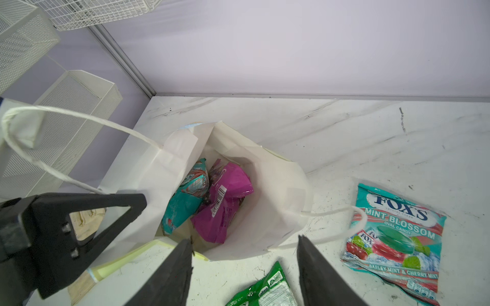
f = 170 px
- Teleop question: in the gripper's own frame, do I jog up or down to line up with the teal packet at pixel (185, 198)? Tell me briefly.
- It's down.
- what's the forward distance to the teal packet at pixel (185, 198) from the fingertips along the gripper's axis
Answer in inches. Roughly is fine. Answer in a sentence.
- Moving straight along its axis, the tool tip reaches the level of the teal packet at pixel (185, 198) after 7 inches.
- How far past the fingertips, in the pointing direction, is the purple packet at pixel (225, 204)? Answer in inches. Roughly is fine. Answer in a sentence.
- To be level with the purple packet at pixel (225, 204), the gripper must still advance 7 inches.
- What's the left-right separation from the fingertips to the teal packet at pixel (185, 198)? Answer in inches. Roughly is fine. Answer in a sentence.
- The left-right offset of the teal packet at pixel (185, 198) with respect to the end effector is 4 inches to the left.
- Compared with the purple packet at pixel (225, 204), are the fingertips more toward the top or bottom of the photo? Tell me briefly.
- The fingertips are nearer the bottom of the photo than the purple packet at pixel (225, 204).
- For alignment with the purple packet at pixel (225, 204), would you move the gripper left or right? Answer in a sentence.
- In the photo, the purple packet at pixel (225, 204) is found to the left of the gripper.
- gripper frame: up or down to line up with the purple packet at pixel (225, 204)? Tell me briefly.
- Shift down.
